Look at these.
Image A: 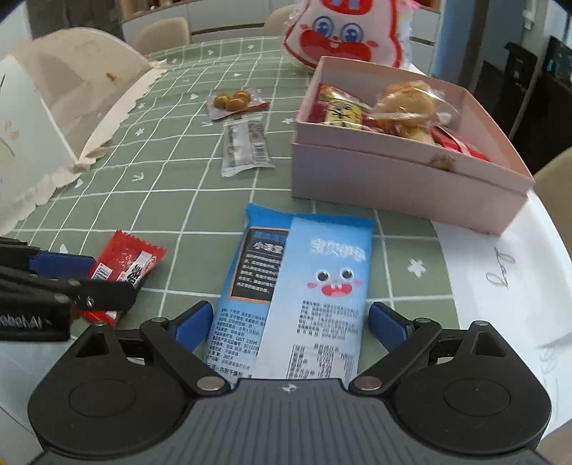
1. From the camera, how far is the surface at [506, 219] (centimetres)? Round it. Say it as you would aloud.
Eighteen centimetres.
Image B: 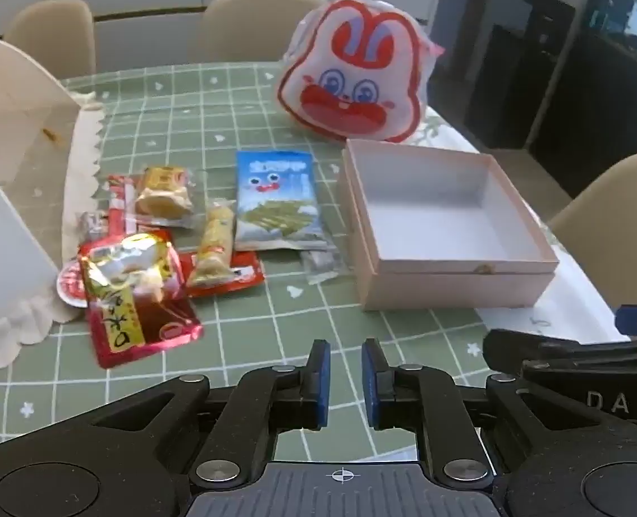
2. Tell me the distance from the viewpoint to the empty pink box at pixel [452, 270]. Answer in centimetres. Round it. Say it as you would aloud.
Thirty-seven centimetres.
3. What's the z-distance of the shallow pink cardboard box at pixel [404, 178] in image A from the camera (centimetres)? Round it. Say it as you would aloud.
Eighteen centimetres.
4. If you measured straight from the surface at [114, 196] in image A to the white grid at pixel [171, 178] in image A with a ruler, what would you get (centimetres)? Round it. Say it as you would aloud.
Six centimetres.
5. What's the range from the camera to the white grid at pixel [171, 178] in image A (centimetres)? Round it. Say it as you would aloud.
Twenty-three centimetres.
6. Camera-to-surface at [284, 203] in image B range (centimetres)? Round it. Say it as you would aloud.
Forty-five centimetres.
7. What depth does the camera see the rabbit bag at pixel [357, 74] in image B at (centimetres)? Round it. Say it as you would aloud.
Fifty-two centimetres.
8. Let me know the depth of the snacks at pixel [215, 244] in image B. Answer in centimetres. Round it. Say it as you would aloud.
Thirty-nine centimetres.
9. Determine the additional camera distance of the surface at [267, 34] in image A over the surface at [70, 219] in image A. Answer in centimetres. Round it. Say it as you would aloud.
Fifty-nine centimetres.
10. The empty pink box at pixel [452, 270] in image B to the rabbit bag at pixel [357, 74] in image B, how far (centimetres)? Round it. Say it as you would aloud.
Thirty-one centimetres.
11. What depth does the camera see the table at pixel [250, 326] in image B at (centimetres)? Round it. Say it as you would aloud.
Thirty-seven centimetres.
